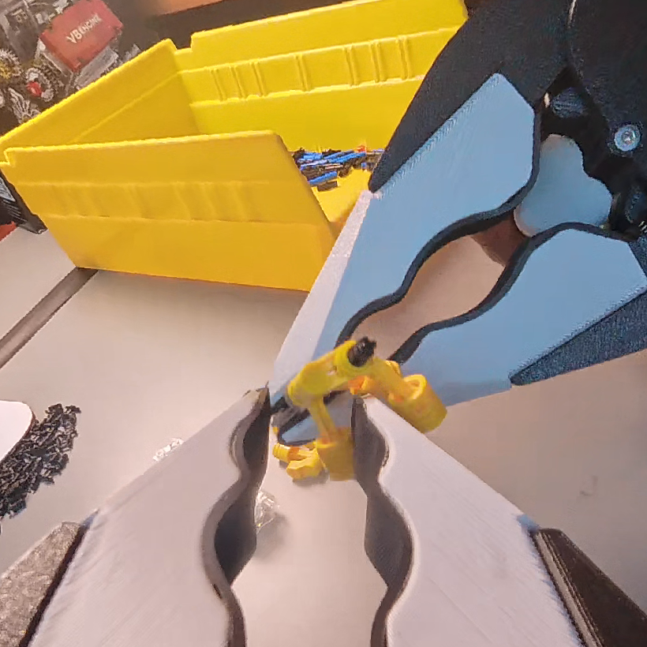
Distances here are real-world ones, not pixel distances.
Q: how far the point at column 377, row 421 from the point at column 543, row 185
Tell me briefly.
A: Just about 10.1 centimetres.
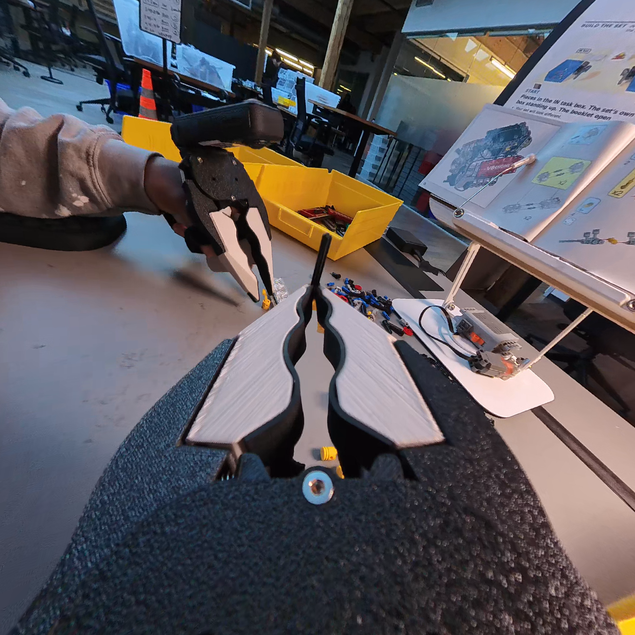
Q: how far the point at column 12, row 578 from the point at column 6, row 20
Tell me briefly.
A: Just about 621.9 centimetres.
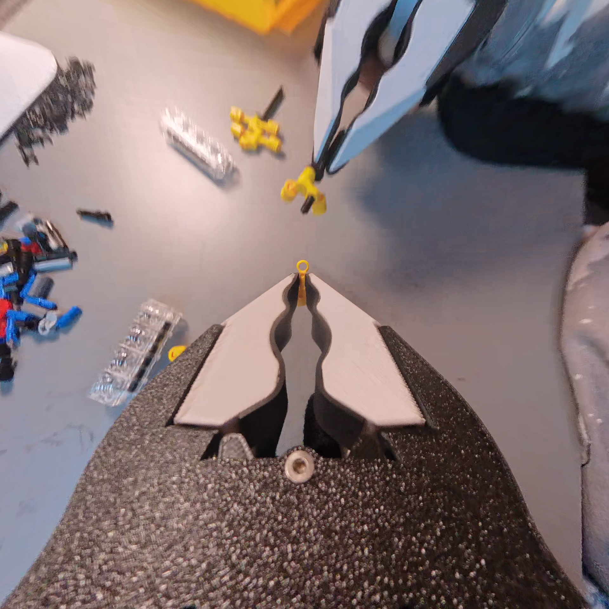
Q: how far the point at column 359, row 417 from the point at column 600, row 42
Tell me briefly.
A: Just about 34.5 centimetres.
